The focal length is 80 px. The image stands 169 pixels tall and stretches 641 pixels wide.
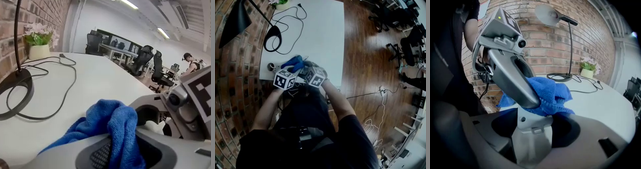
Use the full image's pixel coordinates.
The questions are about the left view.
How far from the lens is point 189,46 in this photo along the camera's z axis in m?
2.407

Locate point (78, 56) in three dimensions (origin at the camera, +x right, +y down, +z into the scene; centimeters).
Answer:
(-19.5, -19.8, 55.2)

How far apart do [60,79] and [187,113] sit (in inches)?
12.83

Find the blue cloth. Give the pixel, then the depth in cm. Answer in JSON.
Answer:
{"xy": [117, 123], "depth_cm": 8.3}

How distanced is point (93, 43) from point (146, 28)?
3448mm

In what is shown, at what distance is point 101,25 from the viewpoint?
10.015ft

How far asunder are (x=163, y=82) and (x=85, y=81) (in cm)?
194.8

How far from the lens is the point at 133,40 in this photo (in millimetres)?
3832

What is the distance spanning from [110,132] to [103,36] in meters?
3.997

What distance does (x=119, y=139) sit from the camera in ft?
0.233

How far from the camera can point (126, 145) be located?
0.216ft

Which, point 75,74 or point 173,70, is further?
point 173,70

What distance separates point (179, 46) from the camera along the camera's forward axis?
2877mm

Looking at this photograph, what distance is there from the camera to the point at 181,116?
0.197 ft

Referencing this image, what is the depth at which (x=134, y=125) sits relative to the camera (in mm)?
85

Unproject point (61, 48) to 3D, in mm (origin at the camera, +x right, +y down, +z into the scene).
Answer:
(-1822, -1485, 2981)

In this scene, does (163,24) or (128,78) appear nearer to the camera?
(128,78)

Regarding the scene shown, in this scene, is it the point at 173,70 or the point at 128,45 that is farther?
the point at 128,45
